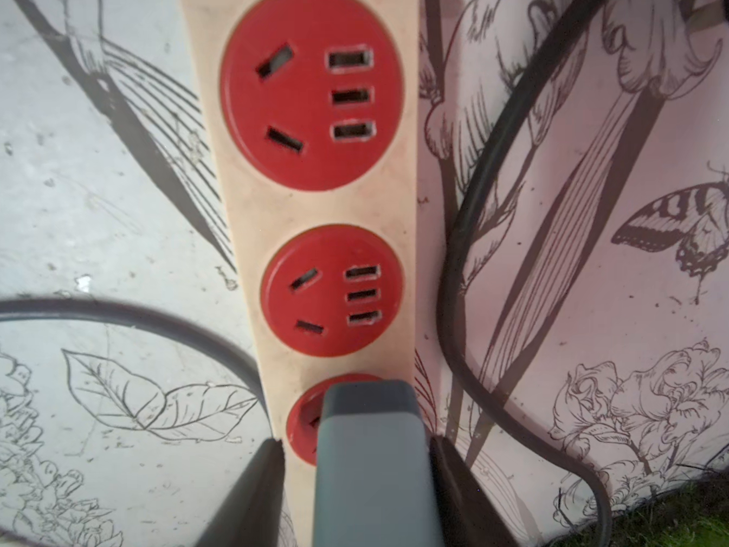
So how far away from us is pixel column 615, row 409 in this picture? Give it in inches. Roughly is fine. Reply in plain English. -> Seen from the camera, pixel column 615, row 409 lies at a depth of 8 in.
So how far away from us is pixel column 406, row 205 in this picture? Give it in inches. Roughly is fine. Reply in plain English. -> Seen from the camera, pixel column 406, row 205 lies at a depth of 3 in.
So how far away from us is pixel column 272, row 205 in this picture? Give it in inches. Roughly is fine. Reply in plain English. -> Seen from the camera, pixel column 272, row 205 lies at a depth of 3 in.
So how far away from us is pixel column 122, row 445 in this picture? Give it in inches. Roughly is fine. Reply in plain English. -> Seen from the camera, pixel column 122, row 445 lies at a depth of 6 in.
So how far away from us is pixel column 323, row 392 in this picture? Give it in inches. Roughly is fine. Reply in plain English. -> Seen from the camera, pixel column 323, row 392 lies at a depth of 4 in.
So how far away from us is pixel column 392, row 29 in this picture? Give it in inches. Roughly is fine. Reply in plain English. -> Seen from the camera, pixel column 392, row 29 lies at a depth of 3 in.
